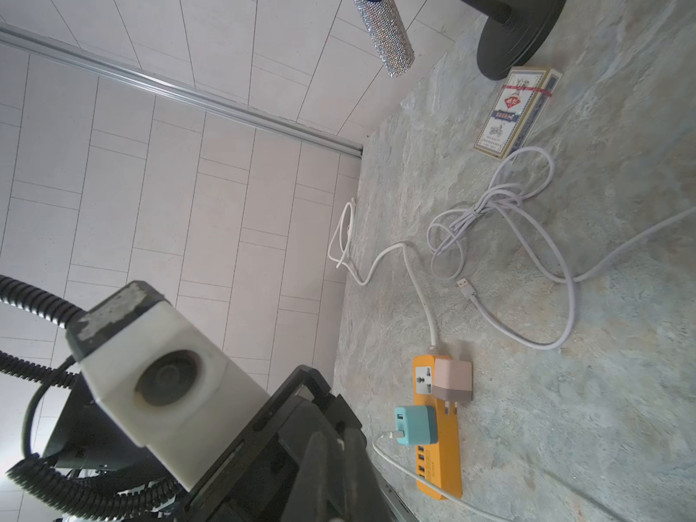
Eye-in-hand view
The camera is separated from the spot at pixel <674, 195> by 230 millimetres.
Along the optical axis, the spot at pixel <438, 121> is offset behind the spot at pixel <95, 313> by 410 millimetres.
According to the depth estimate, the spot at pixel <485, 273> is 377 millimetres from the camera.
